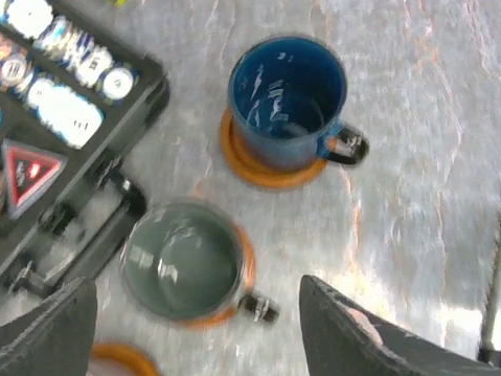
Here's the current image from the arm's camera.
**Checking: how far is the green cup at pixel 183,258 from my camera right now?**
41.3 cm

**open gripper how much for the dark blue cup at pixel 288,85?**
8.8 cm

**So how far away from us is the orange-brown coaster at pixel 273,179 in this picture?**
41.4 cm

